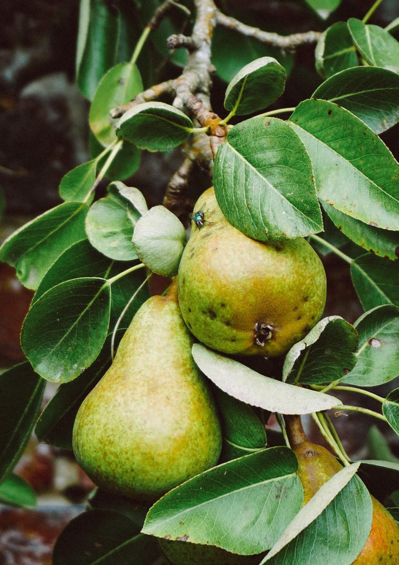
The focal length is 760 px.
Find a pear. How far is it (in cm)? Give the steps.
Pixel: (149, 409)
Opposite edges: (134, 498), (174, 281)
Apparent span = √((174 - 134)² + (498 - 281)²) = 221 px
True span ≈ 9.8 cm
Distance from the camera = focal length × true span / apparent span = 760 × 9.8 / 221 = 33.7 cm
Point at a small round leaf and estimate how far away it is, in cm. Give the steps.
Pixel: (160, 241)
Opposite edges: (155, 206), (165, 276)
Apparent span = √((165 - 155)² + (276 - 206)²) = 71 px
True span ≈ 3.2 cm
Distance from the camera = focal length × true span / apparent span = 760 × 3.2 / 71 = 34.3 cm
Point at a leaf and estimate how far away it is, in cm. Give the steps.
Pixel: (233, 503)
Opposite edges: (142, 532), (299, 482)
Apparent span = √((299 - 142)² + (532 - 482)²) = 165 px
True span ≈ 6.9 cm
Distance from the camera = focal length × true span / apparent span = 760 × 6.9 / 165 = 31.8 cm
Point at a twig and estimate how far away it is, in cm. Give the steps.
Pixel: (266, 35)
Opposite edges: (217, 22), (315, 42)
Apparent span = √((315 - 217)² + (42 - 22)²) = 100 px
True span ≈ 6.1 cm
Distance from the camera = focal length × true span / apparent span = 760 × 6.1 / 100 = 46.4 cm
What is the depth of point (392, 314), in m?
0.371
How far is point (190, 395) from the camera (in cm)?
34.1
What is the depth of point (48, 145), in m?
0.634
